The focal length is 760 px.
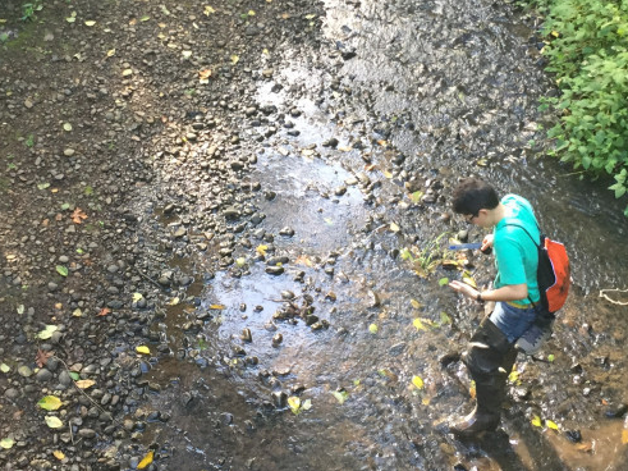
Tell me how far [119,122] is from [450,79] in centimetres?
353

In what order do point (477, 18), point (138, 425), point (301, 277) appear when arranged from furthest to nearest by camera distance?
point (477, 18) > point (301, 277) > point (138, 425)

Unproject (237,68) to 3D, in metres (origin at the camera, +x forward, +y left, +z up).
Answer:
(8.04, 0.83, 1.81)

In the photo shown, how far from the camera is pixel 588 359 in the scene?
6.27 meters

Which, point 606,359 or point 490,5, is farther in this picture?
point 490,5

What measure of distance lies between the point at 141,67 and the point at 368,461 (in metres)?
4.58

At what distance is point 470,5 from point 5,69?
5288 millimetres

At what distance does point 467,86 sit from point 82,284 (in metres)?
4.48

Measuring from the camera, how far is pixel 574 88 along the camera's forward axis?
756 centimetres

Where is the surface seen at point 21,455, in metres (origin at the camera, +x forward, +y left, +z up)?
(5.26, 2.02, -1.50)

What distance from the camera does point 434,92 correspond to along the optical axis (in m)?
8.03

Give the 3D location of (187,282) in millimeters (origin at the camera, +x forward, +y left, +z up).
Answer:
(6396, 1072, -383)

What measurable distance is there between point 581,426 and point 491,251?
58.1 inches

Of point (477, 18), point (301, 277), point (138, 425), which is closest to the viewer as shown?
point (138, 425)

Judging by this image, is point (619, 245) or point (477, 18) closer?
point (619, 245)

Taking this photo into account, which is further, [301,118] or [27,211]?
[301,118]

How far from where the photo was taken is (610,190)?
7.28m

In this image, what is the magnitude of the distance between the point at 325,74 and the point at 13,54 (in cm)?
329

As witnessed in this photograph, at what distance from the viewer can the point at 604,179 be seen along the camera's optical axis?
739 centimetres

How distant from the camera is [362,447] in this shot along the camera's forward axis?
5686 millimetres

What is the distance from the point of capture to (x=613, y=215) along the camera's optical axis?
23.7 ft

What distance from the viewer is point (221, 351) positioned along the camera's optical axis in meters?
6.08

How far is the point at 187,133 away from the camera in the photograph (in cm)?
740
